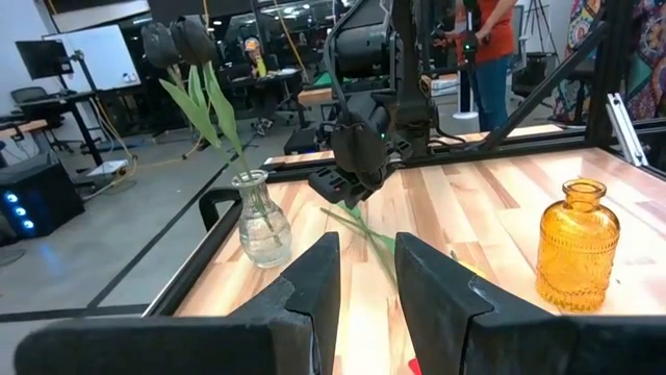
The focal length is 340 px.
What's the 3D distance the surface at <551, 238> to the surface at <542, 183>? From the surface at <551, 238> to the surface at <542, 183> it is 30.1 centimetres.
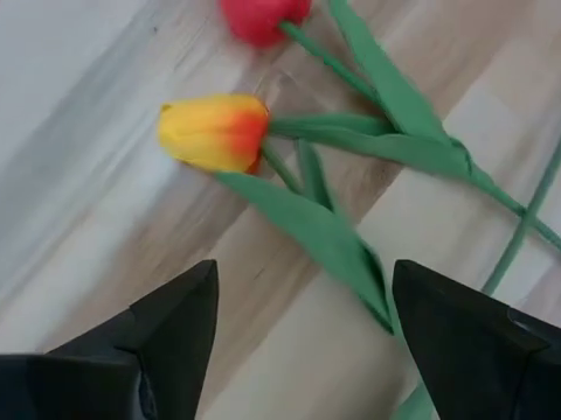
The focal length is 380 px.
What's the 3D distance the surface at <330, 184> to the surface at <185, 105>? From the surface at <330, 184> to the surface at <185, 105> it is 7.0 centimetres.
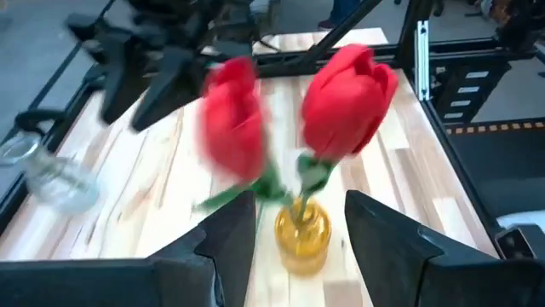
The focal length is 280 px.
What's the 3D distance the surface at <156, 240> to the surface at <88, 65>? From the surface at <156, 240> to the surface at <88, 65> it is 252.7 centimetres.
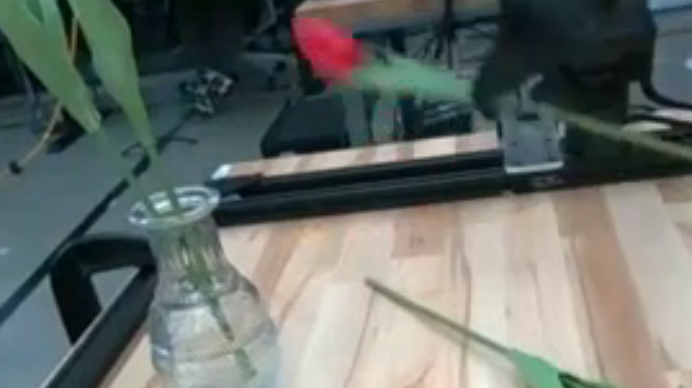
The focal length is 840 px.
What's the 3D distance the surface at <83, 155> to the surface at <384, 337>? From the surface at <83, 155> to the surface at <384, 337> it is 410.4 centimetres.
